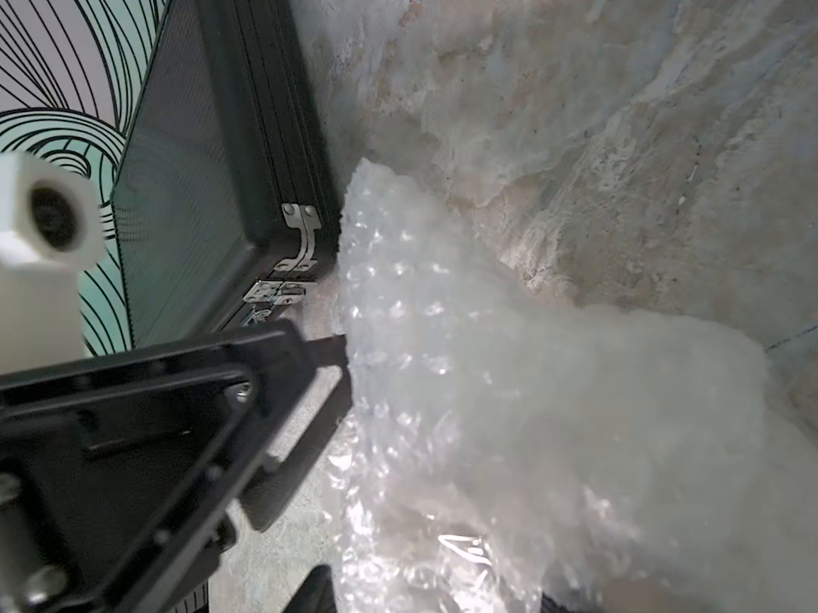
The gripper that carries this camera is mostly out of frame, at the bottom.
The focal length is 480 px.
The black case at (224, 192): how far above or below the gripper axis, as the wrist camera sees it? up by 2.6 centimeters
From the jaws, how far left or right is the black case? left by 12.4 centimeters
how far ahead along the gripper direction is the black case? 21.9 centimeters
